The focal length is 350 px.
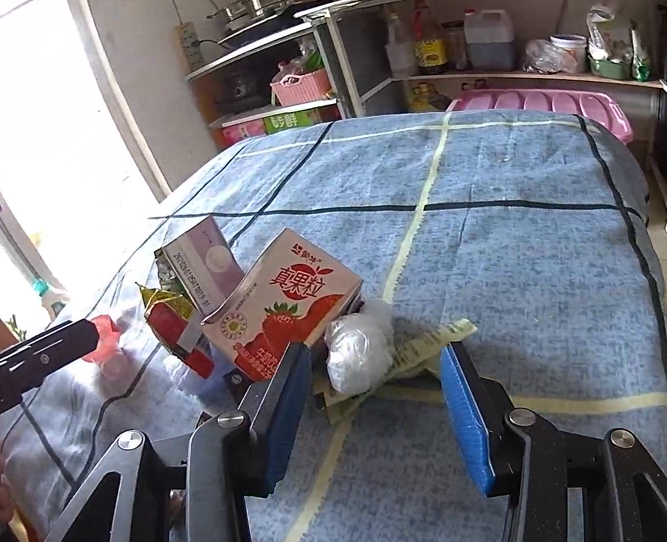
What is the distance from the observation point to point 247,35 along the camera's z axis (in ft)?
3.273

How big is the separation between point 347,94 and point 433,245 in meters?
0.945

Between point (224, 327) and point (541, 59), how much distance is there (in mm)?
1180

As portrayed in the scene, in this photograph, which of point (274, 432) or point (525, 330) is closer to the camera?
point (274, 432)

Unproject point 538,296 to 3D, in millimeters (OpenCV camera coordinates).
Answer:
(111, 14, 167)

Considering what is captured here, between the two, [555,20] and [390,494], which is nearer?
[390,494]

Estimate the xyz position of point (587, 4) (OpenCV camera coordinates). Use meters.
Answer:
(0.819, -0.911, 0.675)

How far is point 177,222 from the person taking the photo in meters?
0.415

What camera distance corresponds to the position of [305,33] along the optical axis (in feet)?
2.905

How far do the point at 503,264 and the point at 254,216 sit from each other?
247 mm

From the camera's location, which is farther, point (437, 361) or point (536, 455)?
point (437, 361)

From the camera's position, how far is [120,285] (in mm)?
345

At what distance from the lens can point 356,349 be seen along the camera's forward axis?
135 mm

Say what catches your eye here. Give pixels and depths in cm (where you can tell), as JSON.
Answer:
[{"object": "crumpled white plastic ball", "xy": [357, 345], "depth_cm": 13.6}, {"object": "pale paper strip", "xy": [421, 343], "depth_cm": 16.2}, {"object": "strawberry milk carton", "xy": [284, 314], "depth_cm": 16.9}, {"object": "pink tub lid", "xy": [541, 104]}]

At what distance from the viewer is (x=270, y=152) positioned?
0.489m

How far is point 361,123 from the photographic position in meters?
0.446

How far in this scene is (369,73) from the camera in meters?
1.059

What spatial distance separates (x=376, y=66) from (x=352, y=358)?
1.228m
